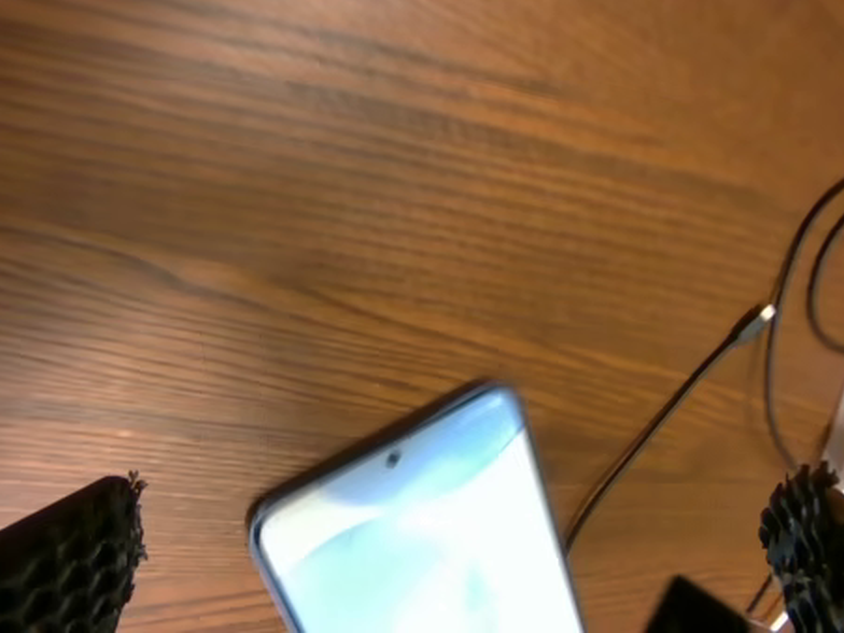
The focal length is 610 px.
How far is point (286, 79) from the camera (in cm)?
23.4
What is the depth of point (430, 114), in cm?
26.2
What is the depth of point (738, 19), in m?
0.306
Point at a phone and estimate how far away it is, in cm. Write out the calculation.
Pixel: (404, 540)
Edge pixels: (265, 579), (546, 502)
Span in the image = √((546 − 265)² + (579 − 502)²) = 291 px
True span ≈ 17.2 cm
Distance from the camera = focal length × true span / span in the image = 610 × 17.2 / 291 = 36.1 cm
